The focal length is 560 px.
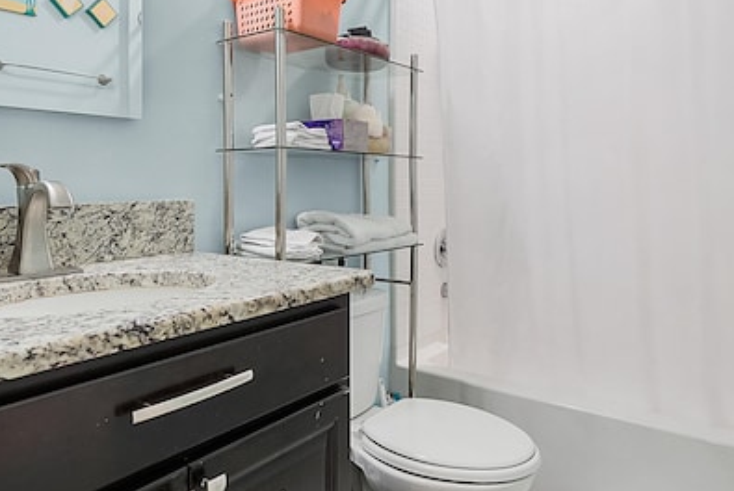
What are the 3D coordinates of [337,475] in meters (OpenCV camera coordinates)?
(-0.05, 0.40, 1.04)

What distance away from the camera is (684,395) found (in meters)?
1.65

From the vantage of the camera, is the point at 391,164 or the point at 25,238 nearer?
the point at 25,238

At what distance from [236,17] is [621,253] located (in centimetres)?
134

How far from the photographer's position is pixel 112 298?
111 cm

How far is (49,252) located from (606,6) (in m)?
1.63

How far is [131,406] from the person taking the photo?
0.72 metres

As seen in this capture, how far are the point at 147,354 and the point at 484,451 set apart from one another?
0.93 m

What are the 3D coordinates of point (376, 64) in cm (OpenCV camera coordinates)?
(3, -61, 181)

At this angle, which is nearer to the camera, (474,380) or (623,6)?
(623,6)

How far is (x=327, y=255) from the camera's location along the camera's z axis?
5.17ft

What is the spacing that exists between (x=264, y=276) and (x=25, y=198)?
1.54 feet

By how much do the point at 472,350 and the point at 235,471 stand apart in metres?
1.33

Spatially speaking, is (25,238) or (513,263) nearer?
(25,238)

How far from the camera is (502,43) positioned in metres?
1.83

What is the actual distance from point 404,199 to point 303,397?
1.30 m

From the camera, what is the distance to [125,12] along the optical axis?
126cm

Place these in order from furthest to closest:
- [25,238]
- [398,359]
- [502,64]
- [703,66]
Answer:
[398,359], [502,64], [703,66], [25,238]

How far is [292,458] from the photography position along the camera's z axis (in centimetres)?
94

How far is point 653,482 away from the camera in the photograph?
1.63 metres

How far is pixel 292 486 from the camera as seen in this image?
0.94 meters

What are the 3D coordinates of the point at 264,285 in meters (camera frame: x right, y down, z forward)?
(-0.17, 0.06, 0.97)

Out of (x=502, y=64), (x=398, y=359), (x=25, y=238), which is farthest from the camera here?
(x=398, y=359)
